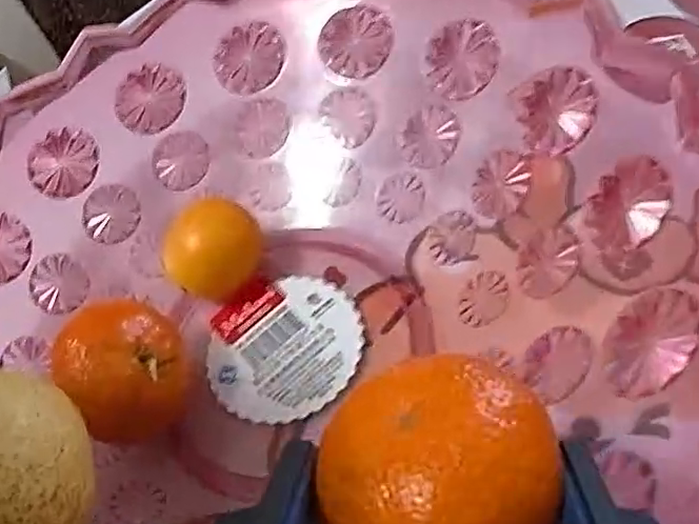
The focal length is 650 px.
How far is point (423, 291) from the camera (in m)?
0.213
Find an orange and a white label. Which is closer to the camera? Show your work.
Orange: at (440, 477), depth ≈ 9.6 cm
White label: at (291, 350), depth ≈ 20.4 cm
Comparison: 9.6 < 20.4
Answer: orange
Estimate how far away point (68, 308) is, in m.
0.205
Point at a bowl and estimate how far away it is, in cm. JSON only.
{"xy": [12, 114], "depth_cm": 20.5}
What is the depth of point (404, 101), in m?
0.226
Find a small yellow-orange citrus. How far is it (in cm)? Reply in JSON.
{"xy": [212, 247], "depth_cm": 20.1}
